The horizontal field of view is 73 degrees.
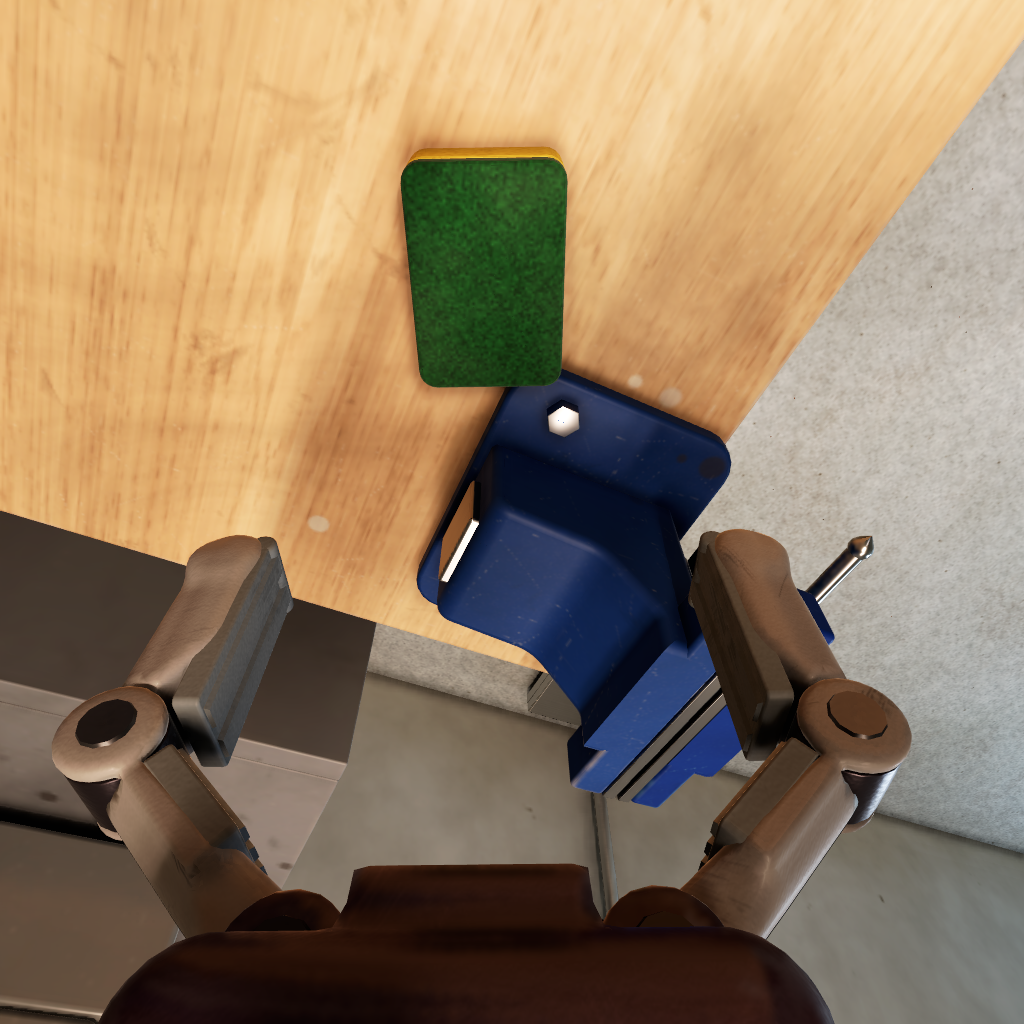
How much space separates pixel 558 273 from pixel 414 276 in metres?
0.060

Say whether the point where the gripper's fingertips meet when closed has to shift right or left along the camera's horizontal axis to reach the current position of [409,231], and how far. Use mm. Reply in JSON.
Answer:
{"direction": "left", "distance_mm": 37}

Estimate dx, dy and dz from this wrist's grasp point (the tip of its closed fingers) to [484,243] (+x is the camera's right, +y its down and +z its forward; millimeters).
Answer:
(-7, -118, 160)

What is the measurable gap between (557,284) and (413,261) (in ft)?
0.198

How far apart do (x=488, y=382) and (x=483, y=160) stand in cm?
9.2

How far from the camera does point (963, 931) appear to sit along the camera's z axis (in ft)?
6.571

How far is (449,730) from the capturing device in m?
1.774

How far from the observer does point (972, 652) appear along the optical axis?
5.836 feet

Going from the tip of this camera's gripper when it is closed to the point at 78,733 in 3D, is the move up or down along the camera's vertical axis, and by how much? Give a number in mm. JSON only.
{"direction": "down", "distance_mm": 17}

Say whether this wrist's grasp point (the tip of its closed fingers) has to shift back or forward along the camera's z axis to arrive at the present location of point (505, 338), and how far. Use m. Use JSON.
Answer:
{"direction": "forward", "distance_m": 0.185}

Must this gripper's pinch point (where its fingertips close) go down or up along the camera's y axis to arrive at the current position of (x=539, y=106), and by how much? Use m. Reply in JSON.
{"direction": "up", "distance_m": 0.173}

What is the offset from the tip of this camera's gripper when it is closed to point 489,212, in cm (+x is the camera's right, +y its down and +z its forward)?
(-0.5, -12.8, 15.3)

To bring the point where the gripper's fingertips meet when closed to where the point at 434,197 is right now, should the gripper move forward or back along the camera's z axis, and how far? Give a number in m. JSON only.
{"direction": "forward", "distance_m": 0.150}

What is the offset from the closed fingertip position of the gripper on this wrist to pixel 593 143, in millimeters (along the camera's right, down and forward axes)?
(38, -162, 168)

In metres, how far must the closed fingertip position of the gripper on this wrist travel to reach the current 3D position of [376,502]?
0.287

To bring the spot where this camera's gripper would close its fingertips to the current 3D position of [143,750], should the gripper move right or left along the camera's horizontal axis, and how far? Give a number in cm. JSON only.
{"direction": "left", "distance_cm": 4.0}

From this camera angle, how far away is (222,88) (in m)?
0.275

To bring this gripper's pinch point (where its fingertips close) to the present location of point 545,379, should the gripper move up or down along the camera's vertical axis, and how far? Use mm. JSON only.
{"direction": "up", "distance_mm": 70}

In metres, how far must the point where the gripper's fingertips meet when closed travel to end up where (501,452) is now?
0.233

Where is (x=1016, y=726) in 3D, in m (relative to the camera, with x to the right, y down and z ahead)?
(1.437, 0.611, 1.967)
